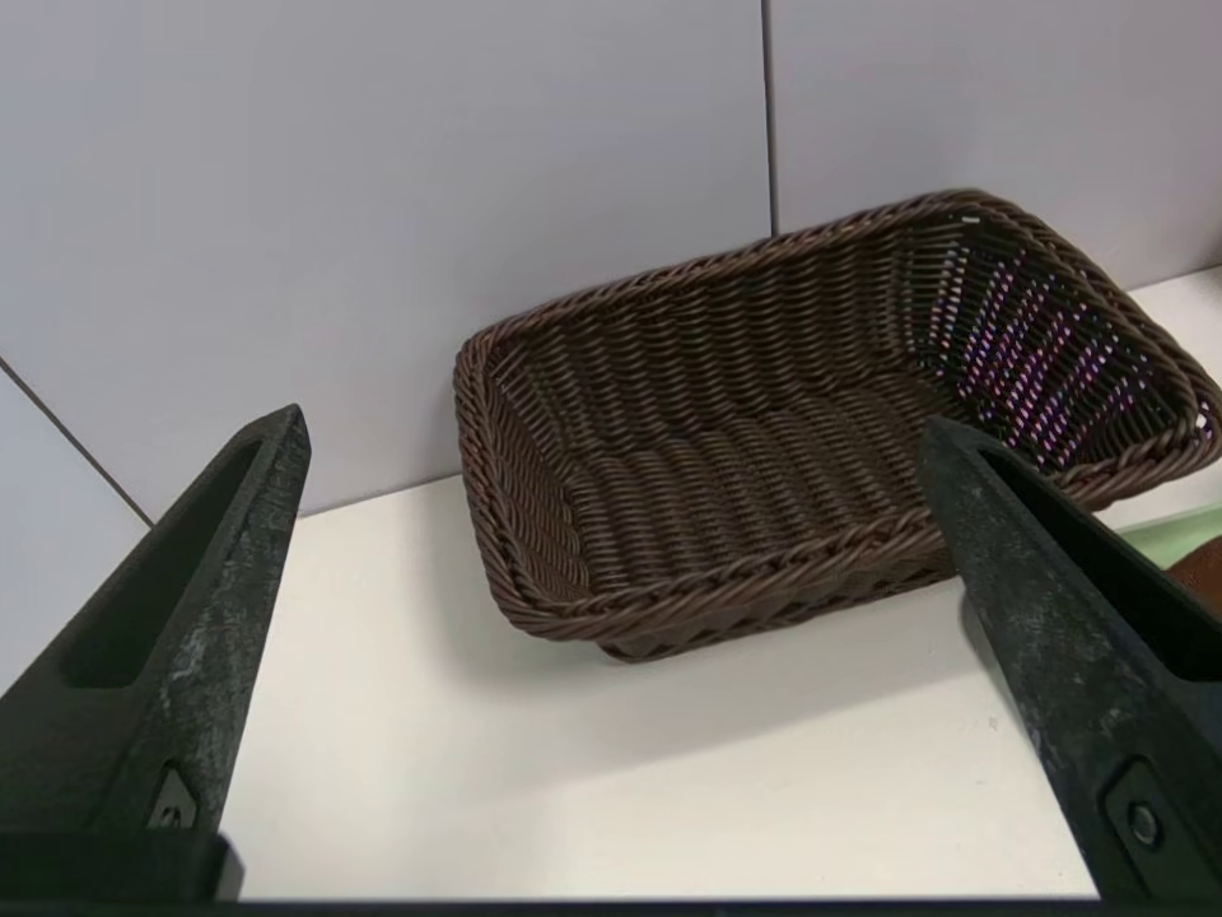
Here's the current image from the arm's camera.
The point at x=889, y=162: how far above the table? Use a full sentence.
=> Measured up from the table, the point at x=889, y=162 is at 130 mm.
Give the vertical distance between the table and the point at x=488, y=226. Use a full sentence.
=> The point at x=488, y=226 is 160 mm above the table.
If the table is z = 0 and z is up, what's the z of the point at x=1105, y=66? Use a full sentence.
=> Measured up from the table, the point at x=1105, y=66 is at 148 mm.
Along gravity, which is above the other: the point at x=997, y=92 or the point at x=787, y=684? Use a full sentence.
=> The one that's higher is the point at x=997, y=92.
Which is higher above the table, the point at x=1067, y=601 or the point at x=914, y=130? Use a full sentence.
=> Of the point at x=1067, y=601 and the point at x=914, y=130, the point at x=1067, y=601 is higher.
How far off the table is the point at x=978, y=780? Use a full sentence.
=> Relative to the table, the height of the point at x=978, y=780 is 0 mm.
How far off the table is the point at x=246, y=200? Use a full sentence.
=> Relative to the table, the height of the point at x=246, y=200 is 208 mm.
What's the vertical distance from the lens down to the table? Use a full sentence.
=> The lens's height over the table is 363 mm.
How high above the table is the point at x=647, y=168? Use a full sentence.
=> The point at x=647, y=168 is 165 mm above the table.
